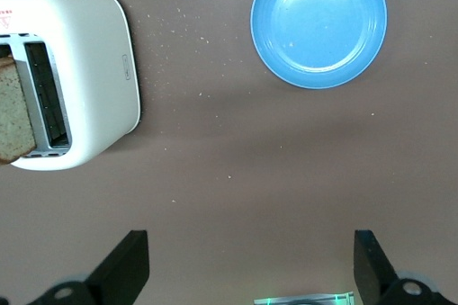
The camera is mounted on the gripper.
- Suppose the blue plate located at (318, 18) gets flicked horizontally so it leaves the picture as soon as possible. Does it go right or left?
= right
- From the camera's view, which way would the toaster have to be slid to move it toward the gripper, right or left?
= right
